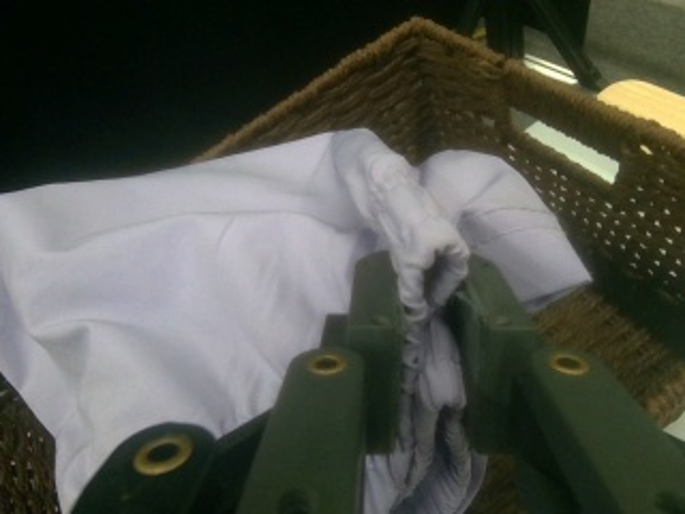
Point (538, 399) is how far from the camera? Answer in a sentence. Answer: It's about 64 millimetres away.
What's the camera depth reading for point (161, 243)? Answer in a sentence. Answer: It's about 176 millimetres away.
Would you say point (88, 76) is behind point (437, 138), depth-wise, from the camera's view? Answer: Yes
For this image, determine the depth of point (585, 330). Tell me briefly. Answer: Estimated at 269 millimetres.
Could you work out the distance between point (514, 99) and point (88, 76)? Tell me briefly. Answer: Around 743 millimetres, point to point.
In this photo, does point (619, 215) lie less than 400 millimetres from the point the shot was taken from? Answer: Yes
